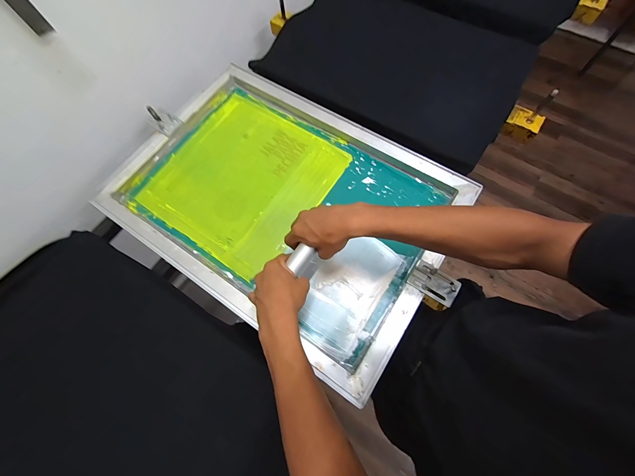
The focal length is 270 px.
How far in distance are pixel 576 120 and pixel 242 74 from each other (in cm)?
206.0

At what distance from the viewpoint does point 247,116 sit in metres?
0.655

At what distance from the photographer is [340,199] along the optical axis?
573 mm

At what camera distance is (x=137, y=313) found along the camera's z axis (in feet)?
1.851

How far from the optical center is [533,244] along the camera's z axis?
0.307 m

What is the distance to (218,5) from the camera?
35.19 inches

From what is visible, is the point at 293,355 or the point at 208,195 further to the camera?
the point at 208,195

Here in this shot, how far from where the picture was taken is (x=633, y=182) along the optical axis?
1.508 meters

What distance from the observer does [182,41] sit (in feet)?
3.089

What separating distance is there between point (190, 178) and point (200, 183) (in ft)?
0.082

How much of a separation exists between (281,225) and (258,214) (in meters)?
0.054

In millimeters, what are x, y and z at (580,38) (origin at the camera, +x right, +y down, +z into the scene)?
(1740, -1324, 1794)

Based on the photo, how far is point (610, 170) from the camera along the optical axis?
1.541m

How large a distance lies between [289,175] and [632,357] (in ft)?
1.789

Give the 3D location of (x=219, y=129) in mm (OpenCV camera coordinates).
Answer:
(-231, -255, 638)

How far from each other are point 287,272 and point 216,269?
21.7cm

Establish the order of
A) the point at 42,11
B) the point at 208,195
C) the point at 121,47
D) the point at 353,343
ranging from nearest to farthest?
the point at 353,343 < the point at 208,195 < the point at 42,11 < the point at 121,47

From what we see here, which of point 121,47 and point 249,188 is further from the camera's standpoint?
point 121,47

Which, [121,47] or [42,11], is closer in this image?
[42,11]

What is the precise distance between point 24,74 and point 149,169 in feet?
0.891

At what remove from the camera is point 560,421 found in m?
0.237

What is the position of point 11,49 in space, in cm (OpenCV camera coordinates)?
(-58.5, -36.0, 51.7)

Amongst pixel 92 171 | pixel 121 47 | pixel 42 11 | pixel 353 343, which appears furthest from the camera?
pixel 121 47
